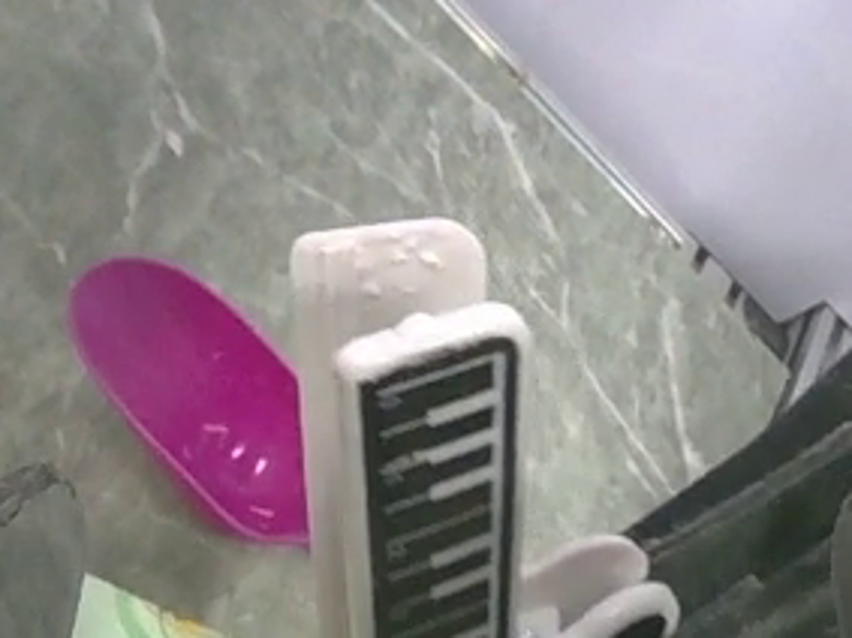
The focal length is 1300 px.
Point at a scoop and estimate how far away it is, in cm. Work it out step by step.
Position in the image: (188, 368)
Endpoints: (149, 448), (270, 344)
Size in the image = sqrt((270 - 149)^2 + (448 - 344)^2) = 160 px
Physical size ≈ 5.6 cm
Distance from the camera = focal length * physical size / size in the image = 1300 * 5.6 / 160 = 45.5 cm
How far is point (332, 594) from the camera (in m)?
0.136
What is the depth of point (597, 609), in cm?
16.5
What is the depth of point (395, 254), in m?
0.128
